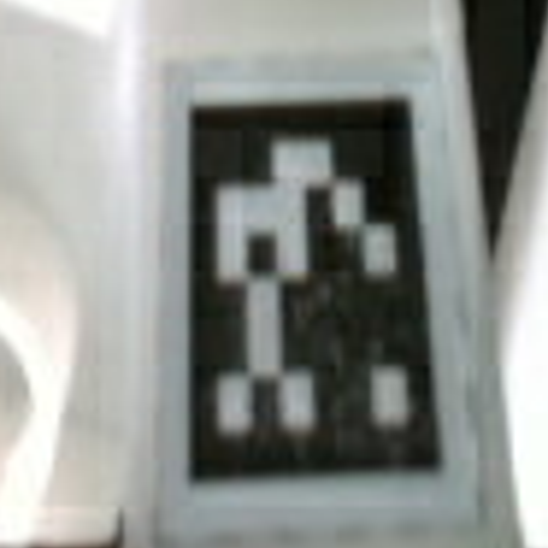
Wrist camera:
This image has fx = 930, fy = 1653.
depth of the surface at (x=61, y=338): 7.5 inches
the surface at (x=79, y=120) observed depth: 7.6 inches
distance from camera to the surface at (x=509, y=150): 7.8 inches
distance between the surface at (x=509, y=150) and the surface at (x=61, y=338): 3.8 inches
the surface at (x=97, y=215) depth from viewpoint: 7.8 inches
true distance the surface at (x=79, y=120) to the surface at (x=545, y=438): 3.9 inches
